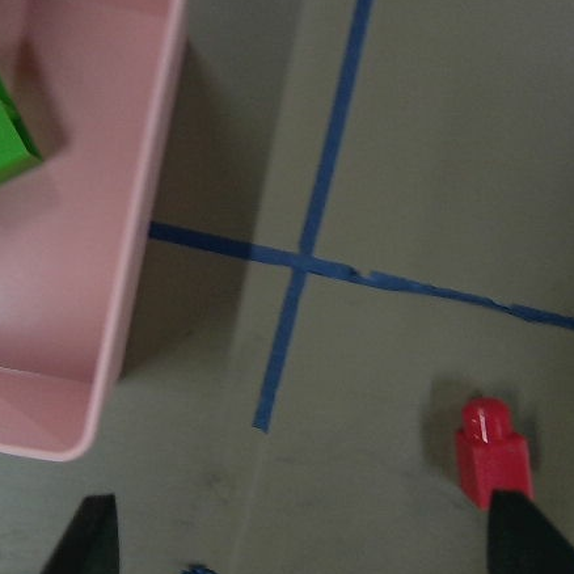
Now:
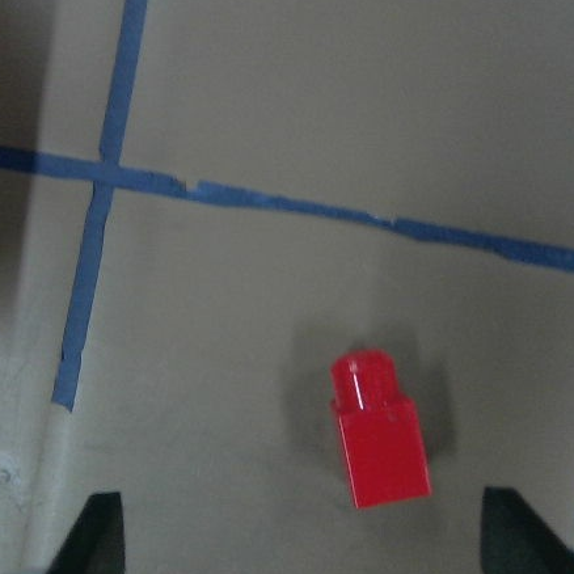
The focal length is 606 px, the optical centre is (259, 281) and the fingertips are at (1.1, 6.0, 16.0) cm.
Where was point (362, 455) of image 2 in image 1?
[486, 474]
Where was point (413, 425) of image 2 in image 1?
[523, 453]
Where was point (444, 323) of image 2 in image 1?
[540, 379]
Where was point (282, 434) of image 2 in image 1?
[418, 453]
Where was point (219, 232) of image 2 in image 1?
[383, 309]
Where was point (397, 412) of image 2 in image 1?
[512, 444]
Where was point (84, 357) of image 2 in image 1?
[278, 394]
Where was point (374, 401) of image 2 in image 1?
[495, 436]
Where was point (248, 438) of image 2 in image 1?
[393, 455]
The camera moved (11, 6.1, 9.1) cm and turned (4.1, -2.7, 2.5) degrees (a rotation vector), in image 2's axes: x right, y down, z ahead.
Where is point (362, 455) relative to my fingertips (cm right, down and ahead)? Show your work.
In image 1: (486, 474)
Lens distortion: small
Corrected for the turn = (486, 474) rotated by (-4.1, 2.7, -2.5) degrees = (535, 516)
Shift in x = 535 - 362 = 173 px
Pixels from centre = 535 - 259 = 276 px
Depth = (focal length · move right - pixels from centre · move ahead) / shift = (606 · 11 - 276 · 9.1) / 173 = (6666 - 2511.6) / 173 = 4154.4 / 173 = 24.0 cm
Right of the camera = (x - centre x) · depth / focal length = (362 - 259) · 24.0 / 606 = 4.1 cm
Down from the camera = (y - centre y) · depth / focal length = (455 - 281) · 24.0 / 606 = 6.9 cm
Offset = (right, down, depth) - fingertips = (4.1, 6.9, 24.0) - (1.1, 6.0, 16.0) = (3.0, 0.9, 8.0) cm
Between the fingers? no
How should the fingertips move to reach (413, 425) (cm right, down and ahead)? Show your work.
In image 1: (523, 453)
Lens distortion: small
Corrected for the turn = (523, 453) rotated by (-4.1, 2.7, -2.5) degrees = (573, 492)
Shift in x = 573 - 413 = 160 px
Pixels from centre = 573 - 259 = 314 px
Depth = (focal length · move right - pixels from centre · move ahead) / shift = (606 · 11 - 314 · 9.1) / 160 = (6666 - 2857.4) / 160 = 3808.6 / 160 = 23.8 cm
Right of the camera = (x - centre x) · depth / focal length = (413 - 259) · 23.8 / 606 = 6.0 cm
Down from the camera = (y - centre y) · depth / focal length = (425 - 281) · 23.8 / 606 = 5.7 cm
Offset = (right, down, depth) - fingertips = (6.0, 5.7, 23.8) - (1.1, 6.0, 16.0) = (4.9, -0.3, 7.8) cm
Between the fingers? no
